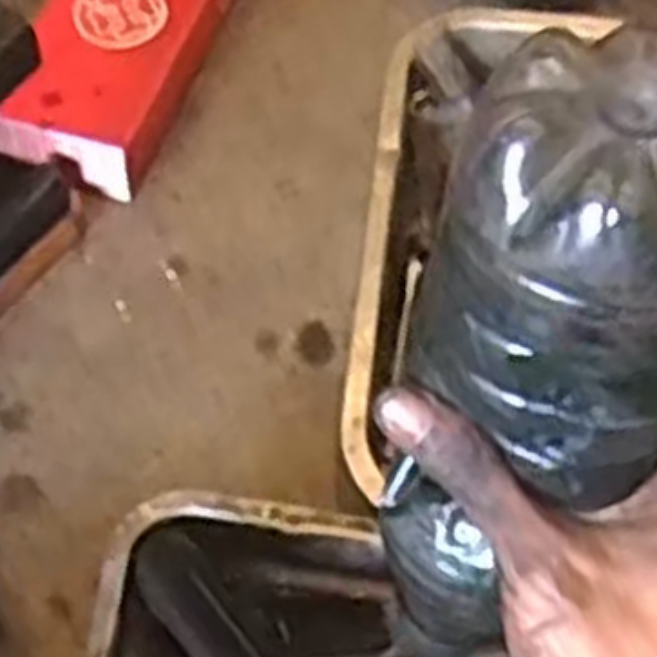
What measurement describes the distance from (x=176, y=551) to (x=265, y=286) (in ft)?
0.718

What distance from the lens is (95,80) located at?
0.915 meters

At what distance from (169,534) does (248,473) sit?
85mm

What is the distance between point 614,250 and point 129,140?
0.651m

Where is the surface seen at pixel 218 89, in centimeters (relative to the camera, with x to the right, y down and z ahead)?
(-7.7, -16.7, 98.2)

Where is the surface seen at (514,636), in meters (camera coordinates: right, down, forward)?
(0.049, 0.081, 0.366)

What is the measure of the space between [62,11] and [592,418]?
71.4 cm

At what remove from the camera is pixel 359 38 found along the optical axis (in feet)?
3.338

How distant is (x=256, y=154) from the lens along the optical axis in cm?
95.3

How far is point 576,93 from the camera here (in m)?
0.290

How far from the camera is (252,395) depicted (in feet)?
2.779

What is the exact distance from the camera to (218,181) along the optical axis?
3.072 feet

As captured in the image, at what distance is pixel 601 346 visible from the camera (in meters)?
0.304

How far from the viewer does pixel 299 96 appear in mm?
985

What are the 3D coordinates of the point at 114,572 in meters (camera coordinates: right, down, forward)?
(-0.112, 0.128, 0.732)

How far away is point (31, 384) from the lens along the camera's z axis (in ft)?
2.791

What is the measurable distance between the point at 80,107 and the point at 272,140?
137 millimetres
